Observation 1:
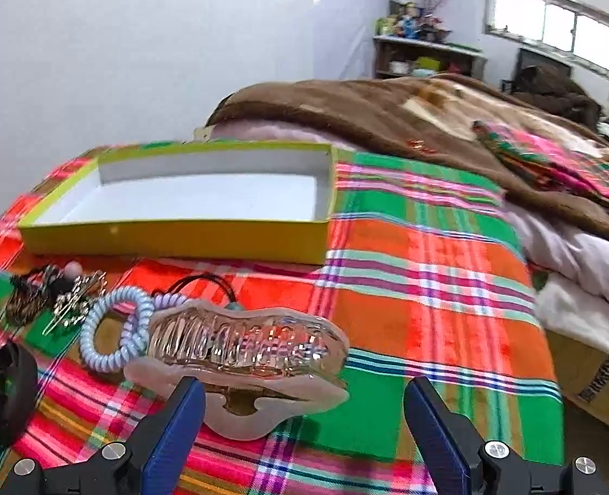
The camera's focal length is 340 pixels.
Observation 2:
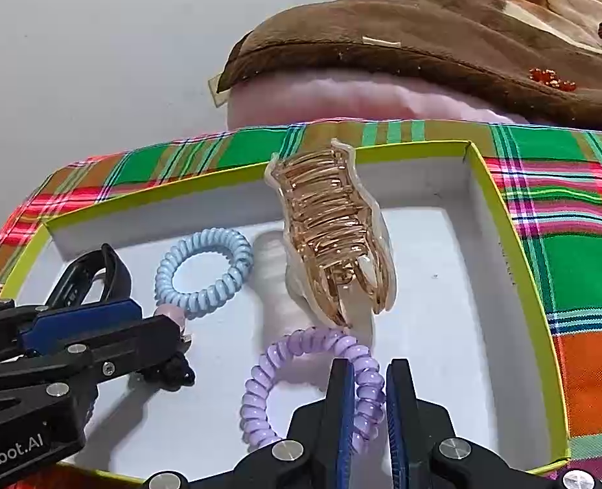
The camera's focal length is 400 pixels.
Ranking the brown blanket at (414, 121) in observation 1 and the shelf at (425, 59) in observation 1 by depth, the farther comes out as the shelf.
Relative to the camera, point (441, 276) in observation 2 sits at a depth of 162 millimetres.
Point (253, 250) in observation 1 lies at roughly 220 millimetres from the camera.
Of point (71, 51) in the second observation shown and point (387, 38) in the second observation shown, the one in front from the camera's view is point (387, 38) in the second observation shown.
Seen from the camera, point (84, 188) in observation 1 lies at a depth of 323 millimetres.
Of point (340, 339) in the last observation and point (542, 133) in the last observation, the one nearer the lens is point (340, 339) in the last observation.
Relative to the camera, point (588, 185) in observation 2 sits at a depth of 177 millimetres.
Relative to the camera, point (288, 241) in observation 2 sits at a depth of 136 millimetres.
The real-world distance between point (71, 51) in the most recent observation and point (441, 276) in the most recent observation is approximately 975 millimetres.
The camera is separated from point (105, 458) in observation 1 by 59 millimetres.
